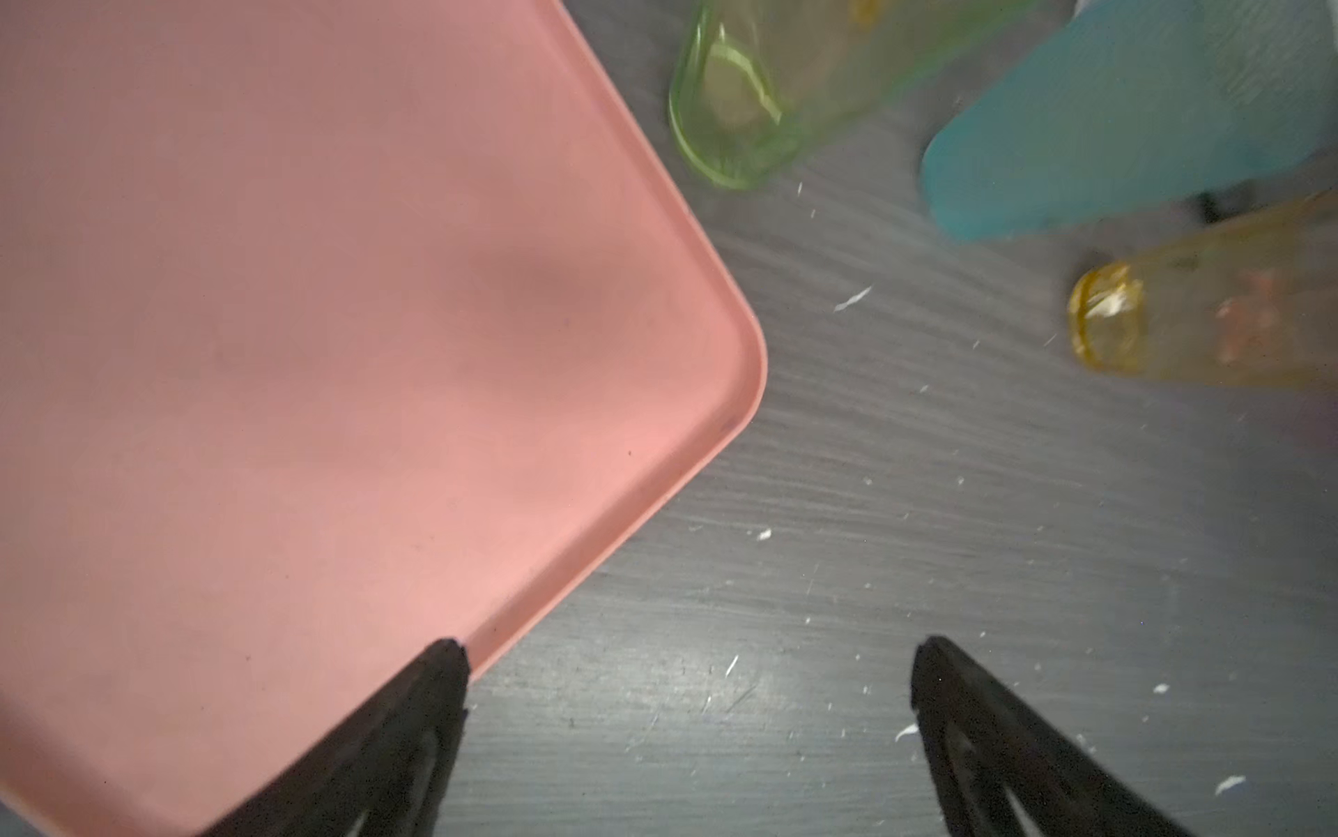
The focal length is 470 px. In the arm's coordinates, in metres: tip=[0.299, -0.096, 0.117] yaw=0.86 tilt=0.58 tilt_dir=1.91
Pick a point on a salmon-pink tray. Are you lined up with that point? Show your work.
Salmon-pink tray: pixel (383, 341)
Going straight down, the gripper lands at: (601, 539)
Offset right in the image ~ -0.080 m
Offset up in the image ~ 0.073 m
Image right, in the arm's axes = (cos(yaw), sin(yaw)) = (cos(0.86), sin(0.86)) = (0.652, 0.758)
Image up, in the arm's axes = (-sin(yaw), cos(yaw)) = (-0.758, 0.652)
Move = offset right * image right + offset up * image up = -0.080 * (0.652, 0.758) + 0.073 * (-0.758, 0.652) = (-0.107, -0.013) m
New position = tip + move = (0.299, -0.096) + (-0.107, -0.013) = (0.192, -0.109) m
Distance to move = sqrt((-0.107)**2 + (-0.013)**2) = 0.108 m
Lined up (within 0.02 m)? 0.108 >= 0.02, so no
